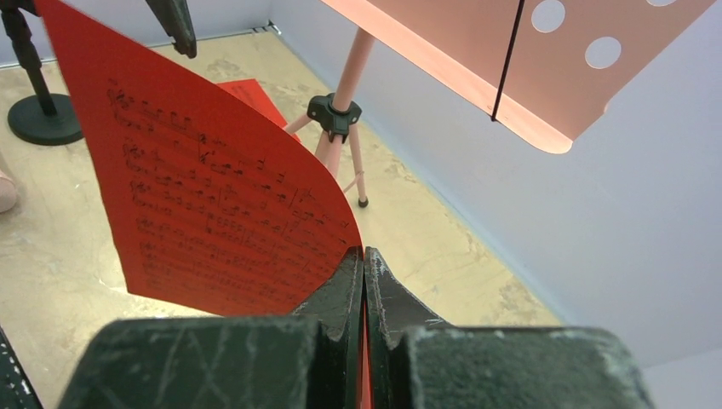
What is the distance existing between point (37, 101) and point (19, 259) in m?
0.28

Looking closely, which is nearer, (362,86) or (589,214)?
(589,214)

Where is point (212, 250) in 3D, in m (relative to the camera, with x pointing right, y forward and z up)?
(-0.074, 0.175, -0.020)

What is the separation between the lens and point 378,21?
278 millimetres

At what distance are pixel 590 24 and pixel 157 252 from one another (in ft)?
0.94

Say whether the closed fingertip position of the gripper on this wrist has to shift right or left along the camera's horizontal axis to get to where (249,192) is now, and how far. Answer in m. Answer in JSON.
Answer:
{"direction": "left", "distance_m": 0.046}

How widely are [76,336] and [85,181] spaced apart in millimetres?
246

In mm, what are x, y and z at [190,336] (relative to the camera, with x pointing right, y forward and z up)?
(-16, 33, -11)

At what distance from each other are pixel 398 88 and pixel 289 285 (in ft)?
2.35

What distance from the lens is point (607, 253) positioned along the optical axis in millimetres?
657

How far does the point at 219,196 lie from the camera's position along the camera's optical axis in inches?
6.01

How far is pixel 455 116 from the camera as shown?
756 mm

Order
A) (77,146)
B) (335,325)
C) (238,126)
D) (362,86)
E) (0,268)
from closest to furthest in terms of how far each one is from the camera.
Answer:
(335,325) < (238,126) < (0,268) < (77,146) < (362,86)

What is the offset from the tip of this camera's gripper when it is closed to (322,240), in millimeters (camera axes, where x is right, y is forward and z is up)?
(-18, 12, 13)

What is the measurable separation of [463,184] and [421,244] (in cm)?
18.0

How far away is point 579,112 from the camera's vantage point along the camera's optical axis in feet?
0.87

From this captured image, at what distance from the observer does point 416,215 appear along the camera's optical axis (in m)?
0.77

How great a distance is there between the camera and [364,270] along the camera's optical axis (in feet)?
0.38

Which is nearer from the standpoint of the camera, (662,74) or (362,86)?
(662,74)

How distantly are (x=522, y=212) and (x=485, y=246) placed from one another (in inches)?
4.10

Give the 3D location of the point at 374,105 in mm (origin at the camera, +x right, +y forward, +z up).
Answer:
(15, 887, 250)

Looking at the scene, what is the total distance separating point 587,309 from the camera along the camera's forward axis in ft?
2.38

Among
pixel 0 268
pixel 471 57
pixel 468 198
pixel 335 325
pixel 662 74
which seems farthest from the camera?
pixel 468 198

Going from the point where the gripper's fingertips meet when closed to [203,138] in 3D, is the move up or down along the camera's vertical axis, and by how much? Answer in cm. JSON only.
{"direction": "up", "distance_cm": 5.2}

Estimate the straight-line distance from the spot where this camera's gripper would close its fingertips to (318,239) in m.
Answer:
0.03

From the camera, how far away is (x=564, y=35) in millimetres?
242

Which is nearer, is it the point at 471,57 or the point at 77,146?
the point at 471,57
